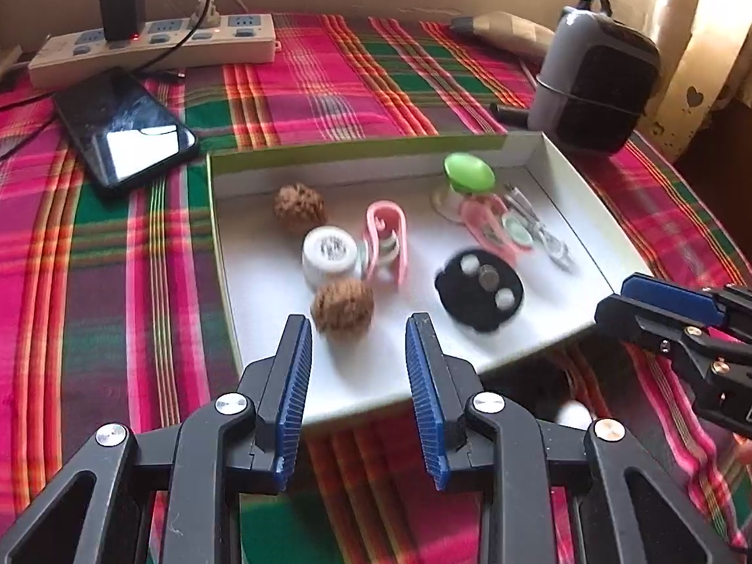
Someone wants to drag the dark phone to the power strip. Do they drag it right or left in the picture?
right

Looking at the power strip, would the walnut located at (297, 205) have to come closer to the camera or go farther from it to end up there?
farther

From the camera's view, to reach the walnut, which way must the dark phone travel horizontally?
right

Is the walnut over 2.4 inches across? (yes/no)
no

the move from the dark phone located at (125, 134) to the shallow cardboard tray located at (355, 377) in camera left/right, up/down, forward/back?
6.4 inches right / 5.2 inches down / 2.8 inches back

On screen, is the dark phone positioned down or up compared with the plaid cloth located at (56, 312)?
up

Keeping the plaid cloth located at (56, 312) where it is, which way must the power strip be moved to reach it, right or left?
left

